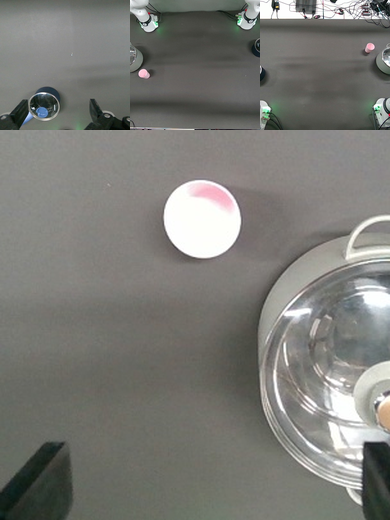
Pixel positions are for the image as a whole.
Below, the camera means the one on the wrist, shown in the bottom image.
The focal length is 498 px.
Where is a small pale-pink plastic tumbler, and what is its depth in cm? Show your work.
Position in the image: (200, 217)
Edge pixels: (202, 180), (202, 259)
Size in pixels = 259 - 180 = 79 px
True size ≈ 8.5 cm
Distance from the camera = focal length · true size / size in pixels = 498 · 8.5 / 79 = 53.6 cm
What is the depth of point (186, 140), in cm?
54.4
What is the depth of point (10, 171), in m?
0.562
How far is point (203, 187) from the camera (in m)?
0.539
